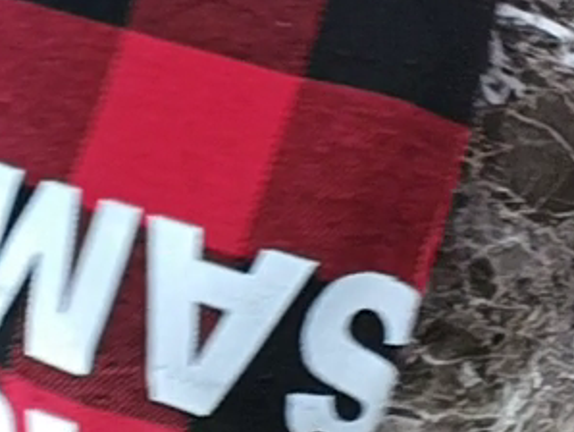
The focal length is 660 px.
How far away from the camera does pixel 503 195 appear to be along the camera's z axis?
0.161 metres

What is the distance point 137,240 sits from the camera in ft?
0.439

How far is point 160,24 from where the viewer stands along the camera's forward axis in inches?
5.19

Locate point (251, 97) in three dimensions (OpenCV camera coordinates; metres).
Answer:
(-0.007, -0.024, 0.132)

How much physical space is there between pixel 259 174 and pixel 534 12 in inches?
3.40

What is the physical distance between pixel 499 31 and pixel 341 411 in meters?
0.099

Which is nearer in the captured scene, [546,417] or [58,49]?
[58,49]

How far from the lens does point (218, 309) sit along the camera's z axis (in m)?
0.134

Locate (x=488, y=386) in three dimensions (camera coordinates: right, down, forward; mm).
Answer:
(53, 44, 163)

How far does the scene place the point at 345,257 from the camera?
0.442ft

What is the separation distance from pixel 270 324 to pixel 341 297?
0.015 metres

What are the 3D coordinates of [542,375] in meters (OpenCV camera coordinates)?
(0.067, 0.042, 0.163)

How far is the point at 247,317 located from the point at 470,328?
0.062 m

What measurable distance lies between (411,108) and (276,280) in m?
0.044

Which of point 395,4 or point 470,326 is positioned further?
point 470,326

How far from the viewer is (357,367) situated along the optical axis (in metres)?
0.136

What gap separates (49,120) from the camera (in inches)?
5.25

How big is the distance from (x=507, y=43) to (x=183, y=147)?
0.087 meters

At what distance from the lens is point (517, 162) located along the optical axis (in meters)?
0.160

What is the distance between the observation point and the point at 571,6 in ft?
0.518

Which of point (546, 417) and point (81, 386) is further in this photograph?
point (546, 417)
